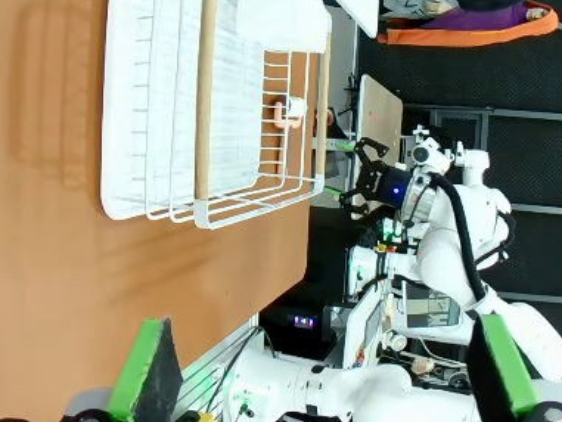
In this picture, how far from the camera is the spot at pixel (254, 266)? 100.3 cm
Would you say the spot at pixel (140, 186) is behind the spot at pixel (561, 289), depth-wise, from the camera's view? Return a boolean. False
What's the camera depth reading for the spot at pixel (22, 104)? 44.3 cm
Looking at this photo, what's the depth of the spot at pixel (164, 21)? 64.0 cm
